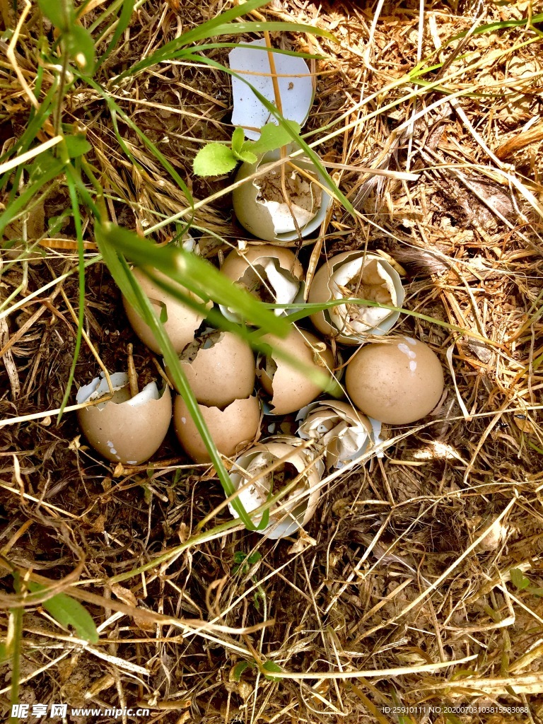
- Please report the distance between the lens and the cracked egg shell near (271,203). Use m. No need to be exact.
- 0.28 m
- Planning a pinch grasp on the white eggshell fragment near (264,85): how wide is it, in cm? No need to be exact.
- 3 cm
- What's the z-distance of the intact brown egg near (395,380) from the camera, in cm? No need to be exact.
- 28 cm
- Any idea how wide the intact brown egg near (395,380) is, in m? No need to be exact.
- 0.03 m
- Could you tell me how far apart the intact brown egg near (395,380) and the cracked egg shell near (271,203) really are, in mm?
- 82 mm
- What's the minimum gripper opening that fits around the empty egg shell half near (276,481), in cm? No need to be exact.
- 4 cm
